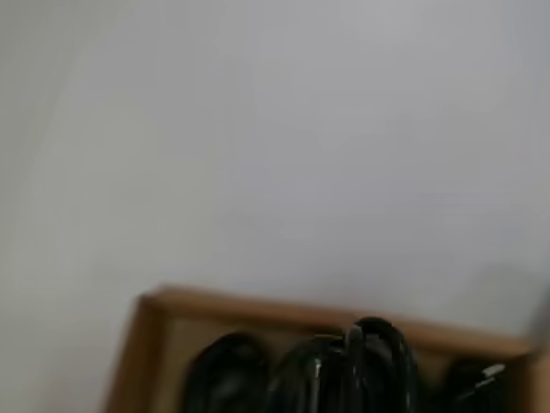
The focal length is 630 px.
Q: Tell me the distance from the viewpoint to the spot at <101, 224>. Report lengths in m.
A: Its depth is about 0.333 metres.
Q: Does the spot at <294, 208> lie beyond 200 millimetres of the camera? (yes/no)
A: yes
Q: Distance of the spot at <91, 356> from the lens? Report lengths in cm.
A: Roughly 31.5 centimetres.
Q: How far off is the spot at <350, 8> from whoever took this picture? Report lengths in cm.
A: Roughly 37.9 centimetres from the viewpoint.
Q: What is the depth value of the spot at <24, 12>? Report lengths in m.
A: 0.362 metres from the camera.
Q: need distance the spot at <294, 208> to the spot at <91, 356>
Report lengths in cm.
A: roughly 12.9 centimetres
